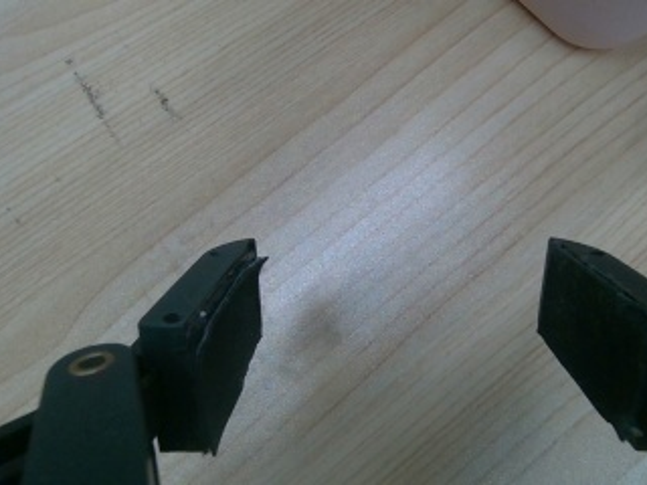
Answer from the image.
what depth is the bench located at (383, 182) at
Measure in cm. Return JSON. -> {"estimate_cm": 14.1}
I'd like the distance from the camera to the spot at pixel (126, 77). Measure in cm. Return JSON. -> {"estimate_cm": 16.3}
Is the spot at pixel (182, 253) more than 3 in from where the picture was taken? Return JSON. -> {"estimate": true}
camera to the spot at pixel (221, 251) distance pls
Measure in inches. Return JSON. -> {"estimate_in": 3.7}
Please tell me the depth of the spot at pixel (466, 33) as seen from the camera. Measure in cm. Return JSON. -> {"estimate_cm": 15.0}
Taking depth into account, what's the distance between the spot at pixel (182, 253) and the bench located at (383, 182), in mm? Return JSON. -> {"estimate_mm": 68}
